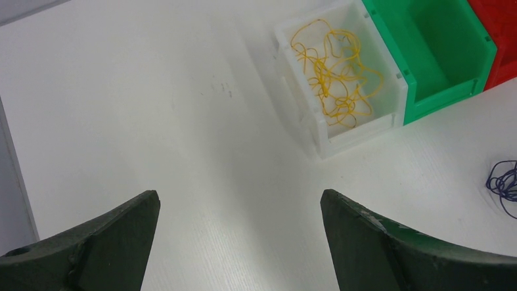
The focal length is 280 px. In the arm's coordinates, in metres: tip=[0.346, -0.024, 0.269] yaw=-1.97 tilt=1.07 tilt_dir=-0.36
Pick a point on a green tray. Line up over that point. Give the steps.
Green tray: pixel (440, 44)
Going straight down, the gripper lands at: (253, 205)
Offset right in the image ≈ 0.276 m
Offset up in the image ≈ 0.228 m
Image right, in the arm's axes = (cos(yaw), sin(yaw)) = (cos(-1.97), sin(-1.97)) = (-0.389, -0.921)
Image up, in the arm's axes = (-sin(yaw), cos(yaw)) = (0.921, -0.389)
Move = offset right × image right + offset up × image up = 0.276 × (-0.389, -0.921) + 0.228 × (0.921, -0.389) = (0.103, -0.343) m
Goal = tip + move = (0.346, -0.024) + (0.103, -0.343) = (0.449, -0.367) m
Distance to move = √(0.103² + (-0.343)²) = 0.358 m
Already lined up (within 0.02 m)? 0.358 ≥ 0.02, so no
